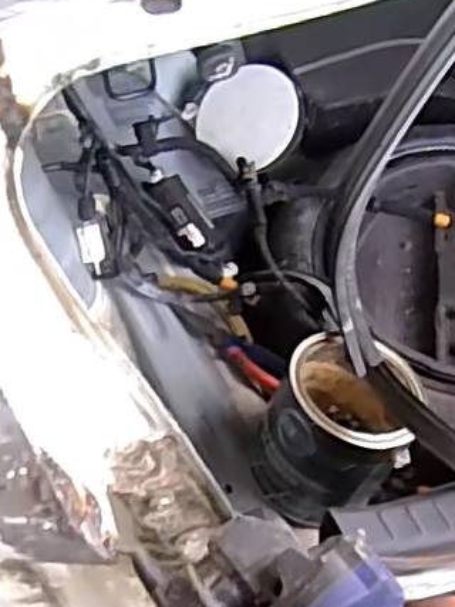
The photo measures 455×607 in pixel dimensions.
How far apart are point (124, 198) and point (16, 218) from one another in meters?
0.577

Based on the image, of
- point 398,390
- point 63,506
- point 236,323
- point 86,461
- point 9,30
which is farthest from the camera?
point 236,323

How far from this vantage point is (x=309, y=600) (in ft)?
1.299

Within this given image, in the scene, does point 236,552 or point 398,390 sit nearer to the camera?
point 236,552

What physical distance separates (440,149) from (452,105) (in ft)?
0.384

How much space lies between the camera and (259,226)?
1.005m

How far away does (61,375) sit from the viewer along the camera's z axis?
48.6 centimetres

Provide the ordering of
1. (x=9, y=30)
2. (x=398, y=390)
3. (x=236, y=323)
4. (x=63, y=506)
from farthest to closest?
1. (x=236, y=323)
2. (x=398, y=390)
3. (x=9, y=30)
4. (x=63, y=506)

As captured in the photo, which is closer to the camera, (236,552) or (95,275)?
(236,552)

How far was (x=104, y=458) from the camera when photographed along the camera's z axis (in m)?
0.479

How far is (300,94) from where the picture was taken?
4.238 feet

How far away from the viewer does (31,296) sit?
0.502 m

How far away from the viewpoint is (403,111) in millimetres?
592

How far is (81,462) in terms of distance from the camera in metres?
0.478

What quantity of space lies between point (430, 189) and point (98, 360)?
0.890 m

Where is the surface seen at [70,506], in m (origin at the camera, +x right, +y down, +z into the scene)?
(-0.075, 0.100, 0.416)

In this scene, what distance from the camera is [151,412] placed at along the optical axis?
483 millimetres

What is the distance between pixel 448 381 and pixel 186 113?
2.125 ft

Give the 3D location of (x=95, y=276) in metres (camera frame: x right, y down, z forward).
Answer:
(-0.161, -0.034, 1.054)

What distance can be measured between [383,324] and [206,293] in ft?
0.810

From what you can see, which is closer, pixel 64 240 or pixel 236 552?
pixel 236 552

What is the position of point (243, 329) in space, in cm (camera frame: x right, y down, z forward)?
(2.4, 3.4, 109.1)

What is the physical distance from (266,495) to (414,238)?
0.497m
